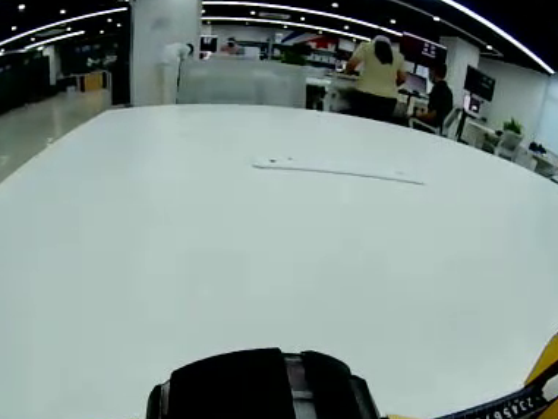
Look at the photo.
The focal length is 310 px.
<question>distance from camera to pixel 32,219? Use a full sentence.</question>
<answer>Along the camera's viewing axis, pixel 32,219 is 0.286 m out.</answer>
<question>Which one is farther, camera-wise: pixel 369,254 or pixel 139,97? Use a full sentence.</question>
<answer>Comparing how far pixel 369,254 and pixel 139,97 are from the camera, the farther is pixel 139,97.</answer>
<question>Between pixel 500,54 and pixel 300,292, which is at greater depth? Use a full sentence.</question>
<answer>Of the pair pixel 500,54 and pixel 300,292, the one farther out is pixel 500,54.</answer>
